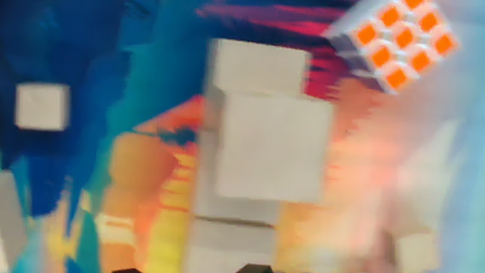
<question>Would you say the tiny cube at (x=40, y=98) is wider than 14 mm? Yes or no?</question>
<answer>yes</answer>
